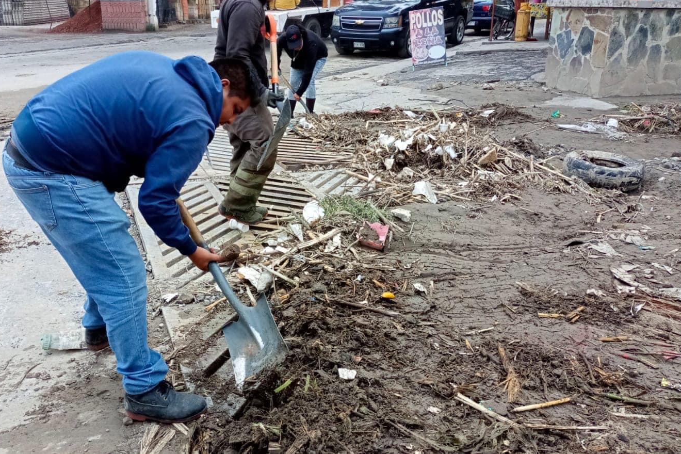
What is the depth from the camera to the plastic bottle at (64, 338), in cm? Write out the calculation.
Edge pixels: (41, 344), (84, 338)
Real span across the line of sight ≈ 25.3 cm
Span in the image = √((84 - 41)² + (344 - 338)²) = 43 px
Focal length ≈ 570 px
Distance from the camera = focal length · real span / span in the image = 570 · 25.3 / 43 = 335.4 cm
